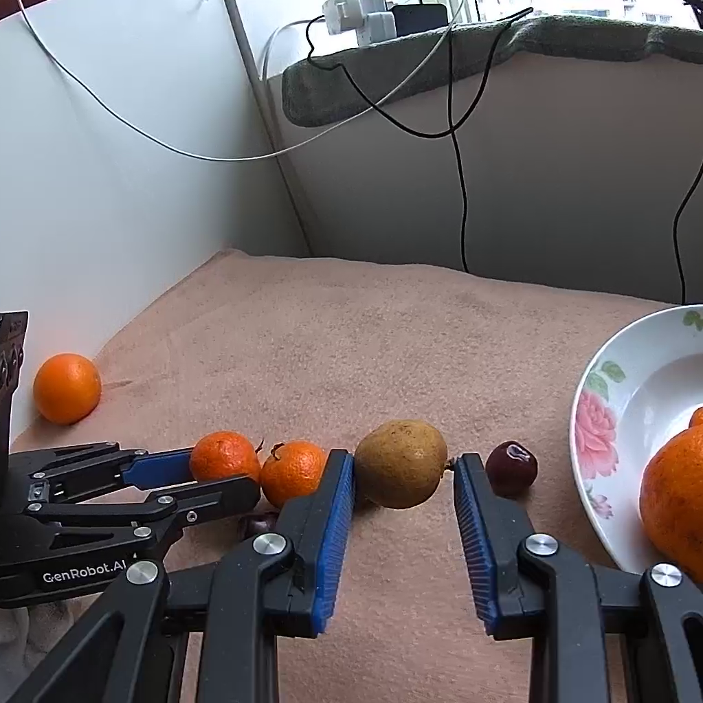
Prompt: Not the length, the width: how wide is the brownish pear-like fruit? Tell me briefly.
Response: About 2.6 centimetres across.

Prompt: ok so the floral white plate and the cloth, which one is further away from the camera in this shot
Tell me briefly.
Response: The cloth.

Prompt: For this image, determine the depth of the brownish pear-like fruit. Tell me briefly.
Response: About 11.2 centimetres from the camera.

